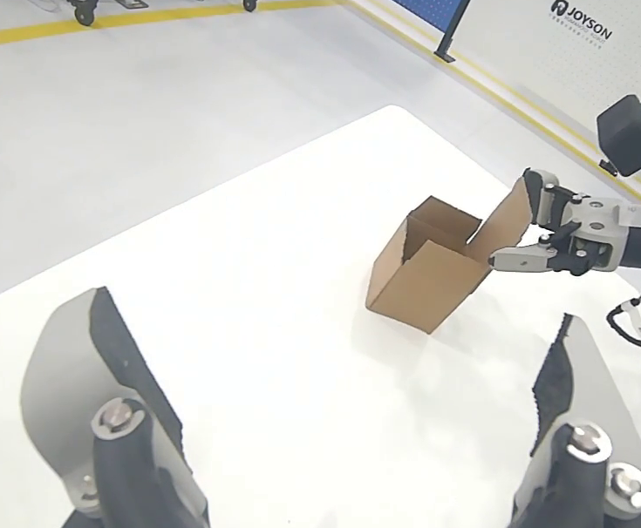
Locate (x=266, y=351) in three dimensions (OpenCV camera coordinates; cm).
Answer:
(-5.0, 8.1, 38.6)

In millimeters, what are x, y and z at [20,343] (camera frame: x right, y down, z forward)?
(-227, 60, 321)

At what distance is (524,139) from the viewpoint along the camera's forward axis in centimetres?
260.7

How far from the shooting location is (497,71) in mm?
2961

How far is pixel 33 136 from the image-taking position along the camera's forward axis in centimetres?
134.2

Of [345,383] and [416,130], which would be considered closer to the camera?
[345,383]

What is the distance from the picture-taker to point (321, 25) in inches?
105.81

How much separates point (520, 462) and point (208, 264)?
37.7cm

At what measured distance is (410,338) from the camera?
45.4 centimetres

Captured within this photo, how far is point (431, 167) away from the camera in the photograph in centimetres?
71.3

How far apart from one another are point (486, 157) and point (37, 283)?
2.299m

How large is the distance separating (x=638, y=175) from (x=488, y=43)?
4.541 feet

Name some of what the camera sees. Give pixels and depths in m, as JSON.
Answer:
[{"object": "carton", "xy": [423, 267], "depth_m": 0.407}]

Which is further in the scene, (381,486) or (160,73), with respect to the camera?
(160,73)

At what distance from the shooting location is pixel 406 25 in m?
3.171

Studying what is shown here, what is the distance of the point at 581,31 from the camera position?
2540 mm

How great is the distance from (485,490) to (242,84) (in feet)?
6.328
